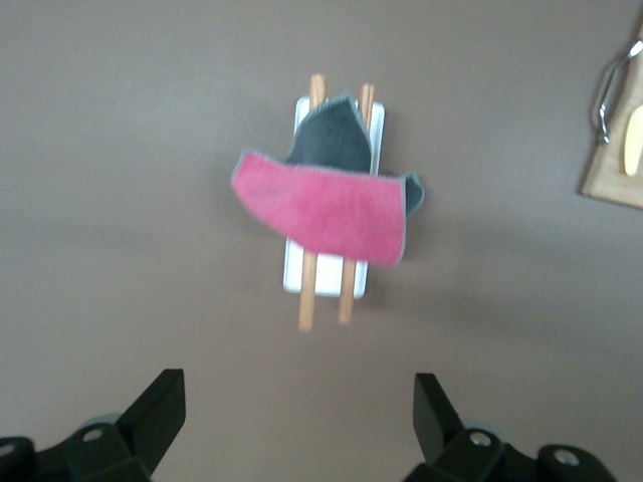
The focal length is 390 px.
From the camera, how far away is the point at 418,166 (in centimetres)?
48.3

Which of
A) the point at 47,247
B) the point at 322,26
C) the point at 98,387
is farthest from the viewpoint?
the point at 98,387

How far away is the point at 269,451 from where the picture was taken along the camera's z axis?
1.858ft

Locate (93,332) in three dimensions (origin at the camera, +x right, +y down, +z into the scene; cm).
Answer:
(-32.4, 12.3, 54.2)

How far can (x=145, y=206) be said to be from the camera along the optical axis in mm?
506

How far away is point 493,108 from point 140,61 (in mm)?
434

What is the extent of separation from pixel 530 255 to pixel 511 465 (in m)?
0.46

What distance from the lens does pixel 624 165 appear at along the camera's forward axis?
45.5 centimetres

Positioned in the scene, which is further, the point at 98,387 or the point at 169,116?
the point at 98,387

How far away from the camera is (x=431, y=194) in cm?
48.9

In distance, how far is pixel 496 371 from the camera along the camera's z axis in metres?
0.53

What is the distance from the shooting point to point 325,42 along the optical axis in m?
0.46

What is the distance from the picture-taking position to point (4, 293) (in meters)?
0.54

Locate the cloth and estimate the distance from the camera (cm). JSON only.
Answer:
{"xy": [327, 207], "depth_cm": 36.0}

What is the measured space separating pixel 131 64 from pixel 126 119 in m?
0.07

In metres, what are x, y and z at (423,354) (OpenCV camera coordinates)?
(0.134, 0.149, 0.529)

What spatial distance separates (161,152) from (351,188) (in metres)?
0.27

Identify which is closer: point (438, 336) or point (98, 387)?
point (438, 336)
